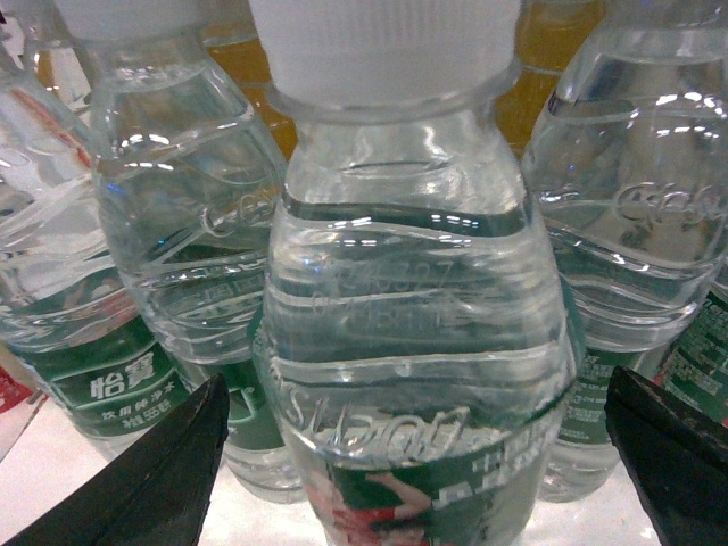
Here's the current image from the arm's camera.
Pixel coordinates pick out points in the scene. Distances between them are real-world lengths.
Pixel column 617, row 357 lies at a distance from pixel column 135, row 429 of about 183 millimeters.
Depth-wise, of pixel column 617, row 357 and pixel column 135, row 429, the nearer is pixel column 617, row 357.
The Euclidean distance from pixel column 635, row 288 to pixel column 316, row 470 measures 91 millimeters.
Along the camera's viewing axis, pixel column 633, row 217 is 111 millimeters out.
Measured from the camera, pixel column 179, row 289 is 127 millimeters away.
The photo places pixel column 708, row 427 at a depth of 77 millimeters.
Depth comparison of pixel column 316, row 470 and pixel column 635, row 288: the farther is pixel column 635, row 288.
